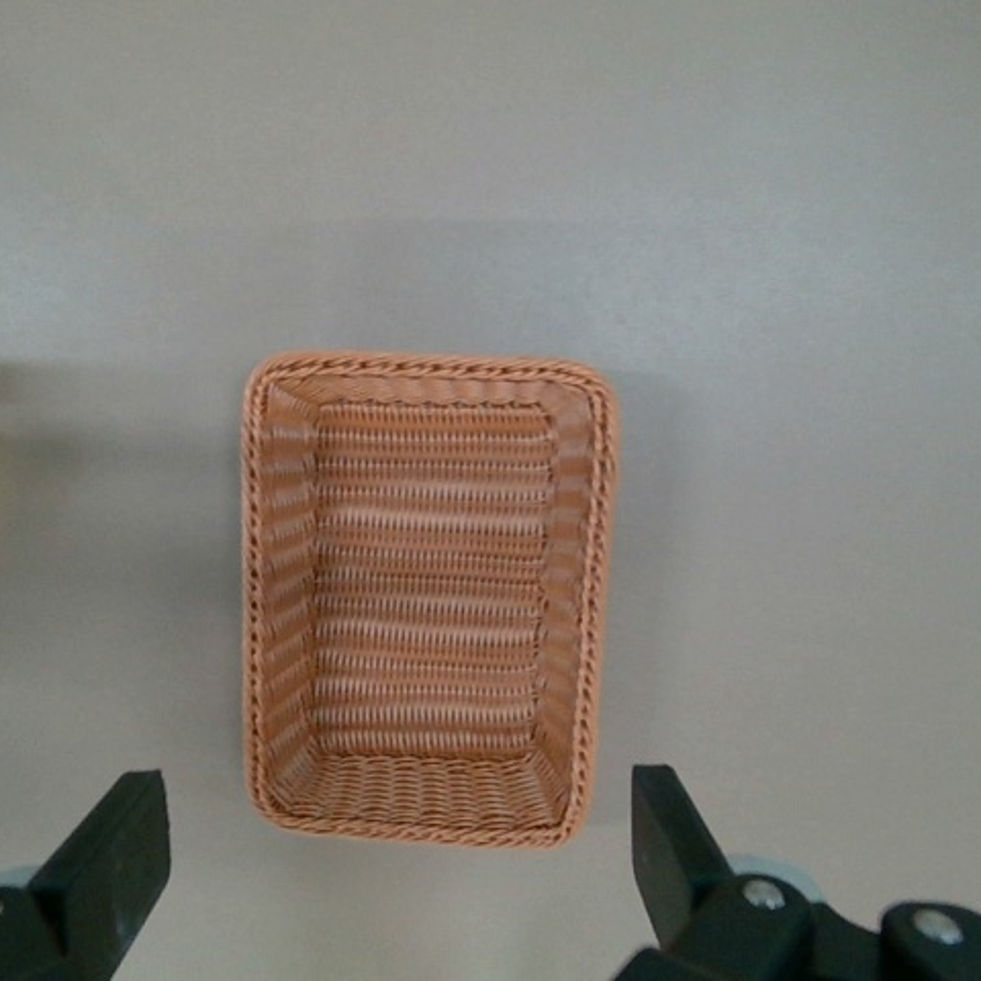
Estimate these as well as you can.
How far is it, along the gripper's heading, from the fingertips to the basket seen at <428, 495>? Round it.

0.42 metres

